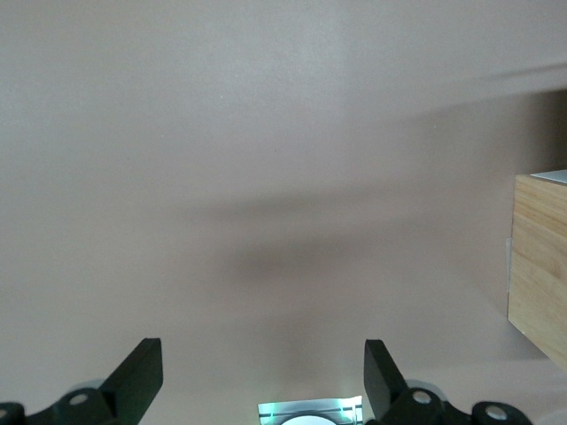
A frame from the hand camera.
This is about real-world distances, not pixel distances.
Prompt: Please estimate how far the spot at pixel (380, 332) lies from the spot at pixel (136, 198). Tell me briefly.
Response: Best guess: 466 millimetres.

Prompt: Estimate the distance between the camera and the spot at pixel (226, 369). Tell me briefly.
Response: 626 millimetres.

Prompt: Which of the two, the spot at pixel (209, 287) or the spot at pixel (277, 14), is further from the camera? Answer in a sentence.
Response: That's the spot at pixel (209, 287).

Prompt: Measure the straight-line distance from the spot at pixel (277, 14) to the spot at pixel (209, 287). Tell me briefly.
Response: 427 millimetres

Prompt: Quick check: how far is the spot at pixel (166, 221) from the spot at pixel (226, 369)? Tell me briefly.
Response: Looks like 295 millimetres.

